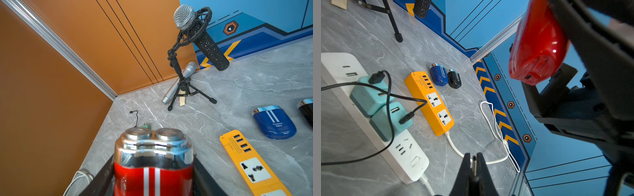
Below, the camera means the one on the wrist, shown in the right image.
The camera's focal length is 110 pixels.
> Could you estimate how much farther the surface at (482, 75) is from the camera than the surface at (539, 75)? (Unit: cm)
73.8 centimeters
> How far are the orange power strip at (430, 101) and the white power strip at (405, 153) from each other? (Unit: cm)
11.4 centimeters
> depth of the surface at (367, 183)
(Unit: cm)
15.2 centimeters
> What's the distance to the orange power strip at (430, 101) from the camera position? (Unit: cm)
26.8 centimeters
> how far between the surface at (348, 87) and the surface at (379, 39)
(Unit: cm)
16.6 centimeters
